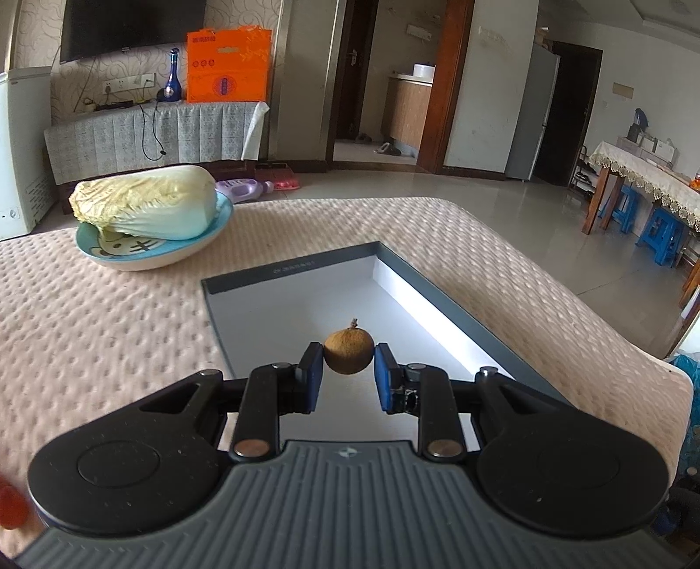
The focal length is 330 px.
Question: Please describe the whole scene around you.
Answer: A gripper is holding a small brown ball-shaped item over a shallow white box on a quilted beige surface, with a cabbage on a blue plate nearby. Behind it is a room with a shiny tiled floor, a wall-mounted screen and a bright orange bag on a cloth-covered stand. On the right, blue stools sit by a table with a lace-edged cloth.

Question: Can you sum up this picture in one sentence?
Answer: A black gripper holds a small brown round object above a white box with a grey rim, in a home interior.

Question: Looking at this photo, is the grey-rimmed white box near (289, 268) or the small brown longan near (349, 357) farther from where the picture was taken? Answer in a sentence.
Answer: My answer is the grey-rimmed white box.

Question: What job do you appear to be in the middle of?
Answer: Moving a small round fruit

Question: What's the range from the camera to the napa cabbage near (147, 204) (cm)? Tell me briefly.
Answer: Close to 29.2 cm.

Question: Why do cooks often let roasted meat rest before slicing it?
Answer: Resting helps the meat keep more of its juices when it is cut.

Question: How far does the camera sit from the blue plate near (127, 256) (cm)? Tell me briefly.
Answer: Maybe 27.7 cm.

